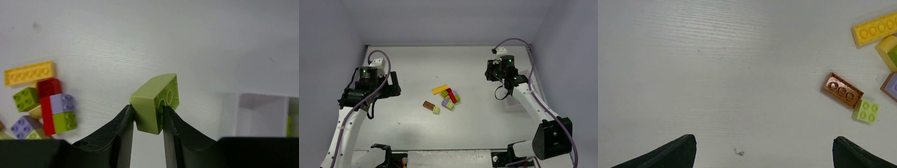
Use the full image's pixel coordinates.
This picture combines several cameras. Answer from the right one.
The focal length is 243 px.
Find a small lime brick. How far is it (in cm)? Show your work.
Position in the image: (865, 110)
Opposite edges: (854, 108), (877, 114)
Apparent size = √((877 − 854)² + (114 − 108)²) = 24 px
True size ≈ 3.7 cm
Distance from the camera = focal length × true size ÷ apparent size = 243 × 3.7 ÷ 24 = 37.5 cm
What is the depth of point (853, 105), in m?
0.383
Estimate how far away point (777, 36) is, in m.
0.361
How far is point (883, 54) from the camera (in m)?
0.380
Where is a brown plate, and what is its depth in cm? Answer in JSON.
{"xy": [843, 89], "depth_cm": 37.8}
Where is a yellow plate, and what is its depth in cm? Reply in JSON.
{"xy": [881, 26], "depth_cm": 37.7}
